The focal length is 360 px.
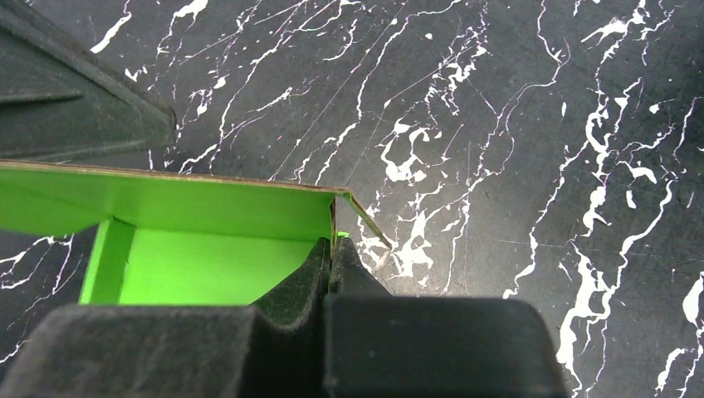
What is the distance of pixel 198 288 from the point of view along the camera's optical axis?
198 millimetres

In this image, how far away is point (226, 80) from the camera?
9.49 inches

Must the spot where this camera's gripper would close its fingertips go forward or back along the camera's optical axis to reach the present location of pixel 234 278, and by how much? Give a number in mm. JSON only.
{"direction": "forward", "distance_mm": 50}

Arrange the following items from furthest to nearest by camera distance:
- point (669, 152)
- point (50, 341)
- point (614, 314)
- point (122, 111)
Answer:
point (669, 152), point (614, 314), point (122, 111), point (50, 341)

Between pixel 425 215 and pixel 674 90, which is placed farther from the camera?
pixel 674 90

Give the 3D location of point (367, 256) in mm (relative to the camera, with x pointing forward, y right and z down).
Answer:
(210, 9, 31)

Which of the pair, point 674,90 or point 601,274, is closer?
point 601,274

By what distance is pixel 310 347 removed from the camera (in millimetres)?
53

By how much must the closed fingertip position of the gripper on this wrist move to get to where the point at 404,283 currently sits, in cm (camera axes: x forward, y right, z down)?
(5.7, 3.8, 2.8)

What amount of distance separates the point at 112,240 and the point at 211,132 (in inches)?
3.38

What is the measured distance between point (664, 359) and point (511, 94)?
0.18 metres

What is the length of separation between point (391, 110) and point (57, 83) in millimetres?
170

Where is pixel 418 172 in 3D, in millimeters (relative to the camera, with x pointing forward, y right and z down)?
(223, 40, -19)

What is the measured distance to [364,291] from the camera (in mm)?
87

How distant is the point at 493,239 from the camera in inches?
8.35

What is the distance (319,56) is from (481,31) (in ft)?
0.38

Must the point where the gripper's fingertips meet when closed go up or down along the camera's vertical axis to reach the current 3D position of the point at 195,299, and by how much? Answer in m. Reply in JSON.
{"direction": "down", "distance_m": 0.036}

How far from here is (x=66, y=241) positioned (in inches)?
8.35

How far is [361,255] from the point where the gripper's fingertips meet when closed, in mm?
64

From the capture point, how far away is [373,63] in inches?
9.59

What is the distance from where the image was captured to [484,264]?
0.683 ft

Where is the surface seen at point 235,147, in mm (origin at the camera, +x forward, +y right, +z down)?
(228, -75, -35)

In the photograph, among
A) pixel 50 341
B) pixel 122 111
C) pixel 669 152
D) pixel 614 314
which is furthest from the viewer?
pixel 669 152

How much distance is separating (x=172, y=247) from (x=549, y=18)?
0.29 metres

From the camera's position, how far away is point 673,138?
0.23 m
